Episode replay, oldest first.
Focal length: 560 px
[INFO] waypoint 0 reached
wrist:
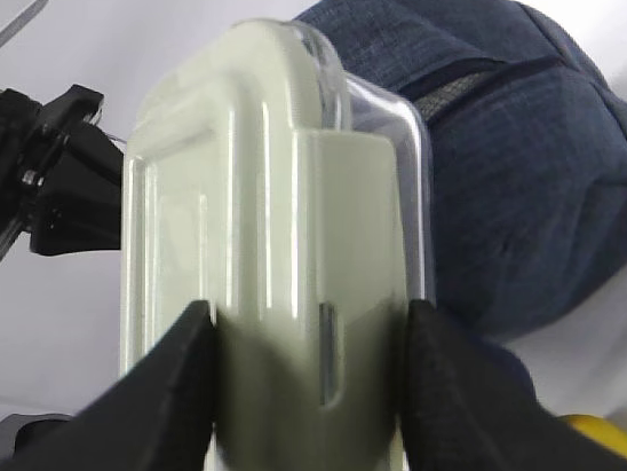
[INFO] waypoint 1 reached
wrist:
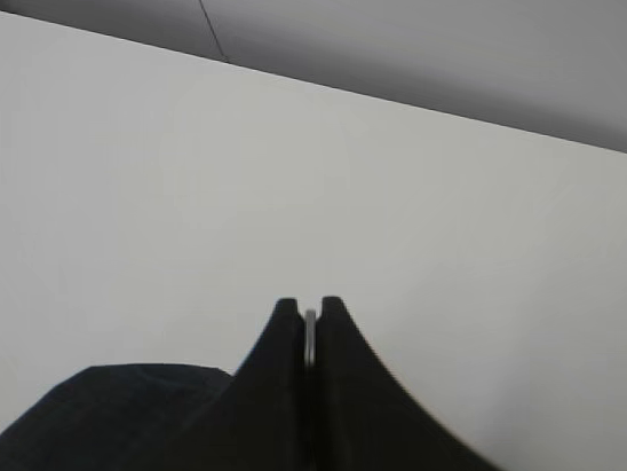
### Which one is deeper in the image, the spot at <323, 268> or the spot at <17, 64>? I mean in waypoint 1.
spot at <17, 64>

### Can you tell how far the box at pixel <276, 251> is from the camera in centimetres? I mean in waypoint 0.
8.7

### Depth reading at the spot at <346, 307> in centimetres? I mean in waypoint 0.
8.8

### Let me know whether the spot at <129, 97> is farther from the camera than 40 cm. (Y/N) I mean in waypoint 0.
Y

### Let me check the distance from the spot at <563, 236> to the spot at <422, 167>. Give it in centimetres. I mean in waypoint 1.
9.7

